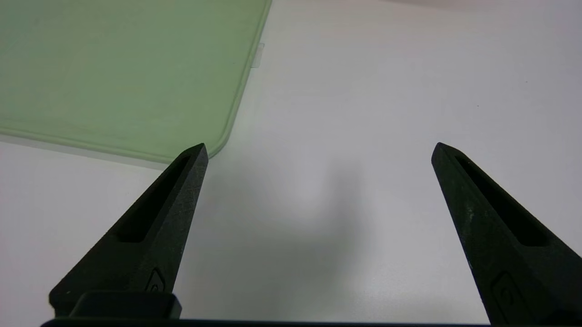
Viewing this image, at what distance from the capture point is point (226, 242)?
204 millimetres

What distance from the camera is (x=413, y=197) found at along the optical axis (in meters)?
0.22

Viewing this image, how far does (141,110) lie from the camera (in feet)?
0.80

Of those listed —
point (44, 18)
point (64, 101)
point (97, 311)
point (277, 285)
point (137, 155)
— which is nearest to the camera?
point (97, 311)

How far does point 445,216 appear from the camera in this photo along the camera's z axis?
8.42 inches

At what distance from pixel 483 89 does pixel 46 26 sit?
0.41 m

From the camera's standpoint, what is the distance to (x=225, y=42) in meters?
0.28

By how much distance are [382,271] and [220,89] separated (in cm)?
19.2

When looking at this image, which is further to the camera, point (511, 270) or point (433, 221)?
point (433, 221)

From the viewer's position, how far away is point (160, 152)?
0.23 meters

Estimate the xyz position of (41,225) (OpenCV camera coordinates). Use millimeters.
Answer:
(-178, 42, 206)

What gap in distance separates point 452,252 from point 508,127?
0.406 ft

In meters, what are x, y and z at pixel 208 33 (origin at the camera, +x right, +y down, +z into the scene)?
(-0.081, -0.126, 0.280)

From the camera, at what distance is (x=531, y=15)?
0.30 meters

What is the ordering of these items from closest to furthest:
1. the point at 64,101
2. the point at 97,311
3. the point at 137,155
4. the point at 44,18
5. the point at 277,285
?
the point at 97,311
the point at 277,285
the point at 137,155
the point at 64,101
the point at 44,18

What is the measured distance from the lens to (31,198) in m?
0.21

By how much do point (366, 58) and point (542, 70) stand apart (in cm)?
16.4

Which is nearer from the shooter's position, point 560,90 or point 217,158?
point 217,158

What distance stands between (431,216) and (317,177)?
87mm

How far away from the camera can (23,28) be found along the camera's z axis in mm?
278

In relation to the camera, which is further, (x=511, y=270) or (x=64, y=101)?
(x=64, y=101)

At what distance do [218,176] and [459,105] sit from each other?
211 mm

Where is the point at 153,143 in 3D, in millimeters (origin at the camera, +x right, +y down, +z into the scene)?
(-111, -17, 231)
